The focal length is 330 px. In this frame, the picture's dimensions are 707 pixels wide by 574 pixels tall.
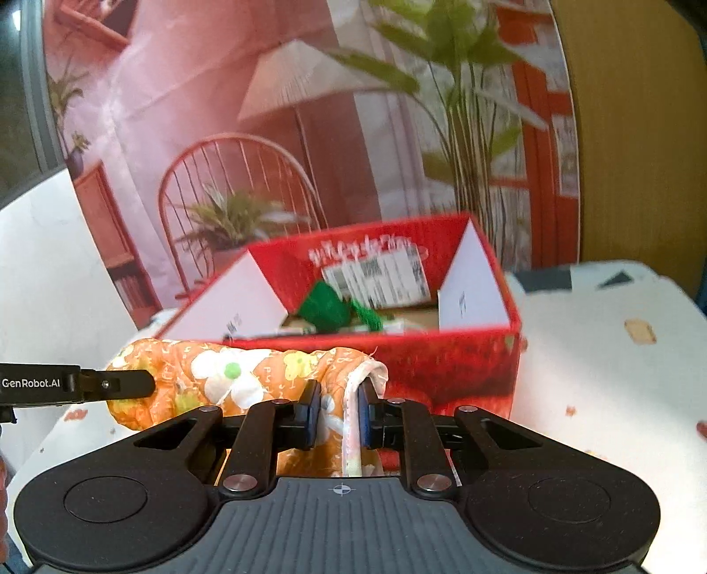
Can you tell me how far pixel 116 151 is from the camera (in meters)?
0.634

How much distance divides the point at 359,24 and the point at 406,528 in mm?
636

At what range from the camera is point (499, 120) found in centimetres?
44.6

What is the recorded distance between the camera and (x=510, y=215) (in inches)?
20.96

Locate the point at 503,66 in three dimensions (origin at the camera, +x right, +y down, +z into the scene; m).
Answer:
(0.279, -0.406, 0.390)

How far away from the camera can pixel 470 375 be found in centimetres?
19.9

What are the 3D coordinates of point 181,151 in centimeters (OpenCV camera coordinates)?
(-34.3, -34.6, 61.1)

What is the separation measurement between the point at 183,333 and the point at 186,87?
1.808 feet

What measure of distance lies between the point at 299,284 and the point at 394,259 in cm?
13.8

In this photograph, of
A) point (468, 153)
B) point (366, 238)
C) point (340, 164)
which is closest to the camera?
point (366, 238)

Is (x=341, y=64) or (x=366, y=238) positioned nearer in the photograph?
(x=366, y=238)

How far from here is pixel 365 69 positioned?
17.97 inches

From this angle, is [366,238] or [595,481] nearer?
[595,481]

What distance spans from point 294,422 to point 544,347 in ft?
1.095

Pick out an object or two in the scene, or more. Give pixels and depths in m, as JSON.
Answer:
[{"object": "red box", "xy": [464, 367], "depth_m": 0.196}, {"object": "picture wall", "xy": [274, 124], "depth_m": 0.546}]

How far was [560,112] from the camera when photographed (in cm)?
39.8

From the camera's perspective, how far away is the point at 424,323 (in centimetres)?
40.9

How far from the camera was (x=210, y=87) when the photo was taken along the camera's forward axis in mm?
520
